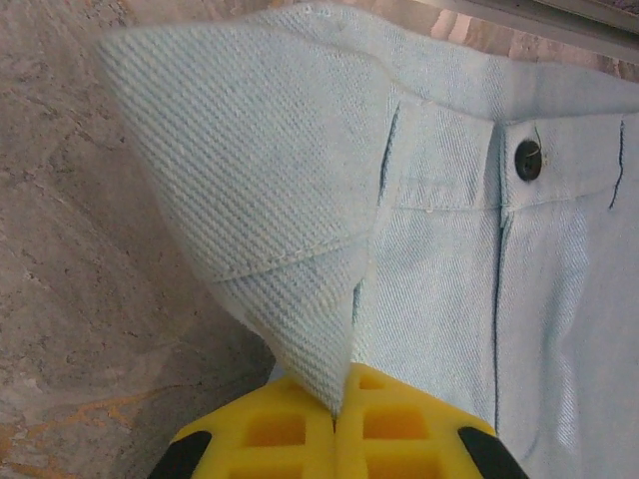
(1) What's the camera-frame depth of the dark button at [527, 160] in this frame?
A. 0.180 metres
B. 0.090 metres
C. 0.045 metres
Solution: A.
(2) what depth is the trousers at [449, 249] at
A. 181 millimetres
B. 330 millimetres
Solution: A.
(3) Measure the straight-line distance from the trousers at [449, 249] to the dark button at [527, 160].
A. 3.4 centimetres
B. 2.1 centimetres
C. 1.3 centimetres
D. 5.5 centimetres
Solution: D.
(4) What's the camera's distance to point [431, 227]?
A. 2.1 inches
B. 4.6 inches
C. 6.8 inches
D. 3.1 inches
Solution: C.
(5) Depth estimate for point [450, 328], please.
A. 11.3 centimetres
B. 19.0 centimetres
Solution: B.
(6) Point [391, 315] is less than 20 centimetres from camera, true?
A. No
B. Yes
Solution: B.
